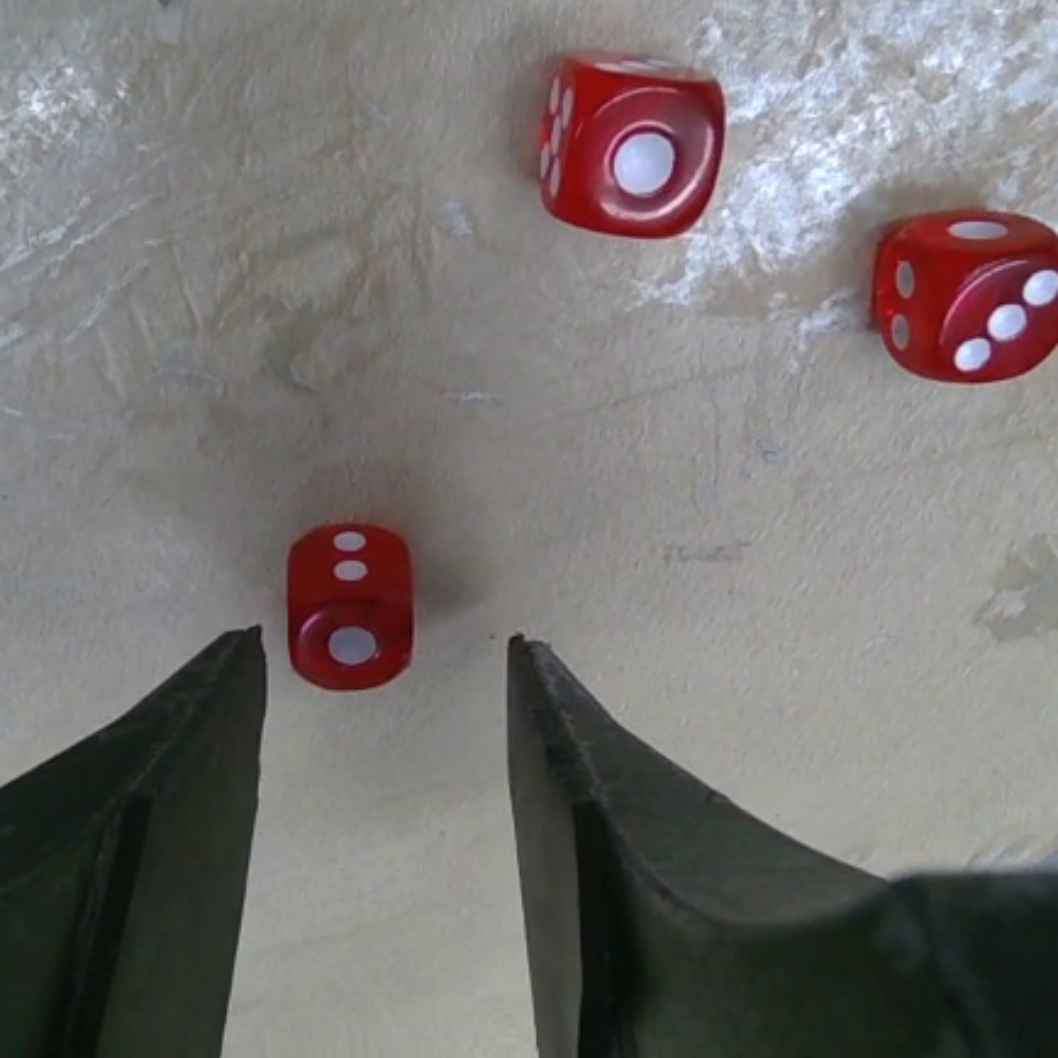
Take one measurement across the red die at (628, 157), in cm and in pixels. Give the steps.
Physical size ≈ 1.9 cm
Edge pixels: (615, 235), (645, 59)
Size in pixels = √((645 - 615)² + (235 - 59)²) = 179 px
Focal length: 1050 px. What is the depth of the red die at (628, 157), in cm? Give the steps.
Distance = focal length × physical size / size in pixels = 1050 × 1.9 / 179 = 11.1 cm
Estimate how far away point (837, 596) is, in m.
0.170
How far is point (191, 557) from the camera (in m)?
0.155
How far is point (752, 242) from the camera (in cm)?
13.8
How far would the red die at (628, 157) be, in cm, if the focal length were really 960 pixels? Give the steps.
Distance = focal length × physical size / size in pixels = 960 × 1.9 / 179 = 10.2 cm
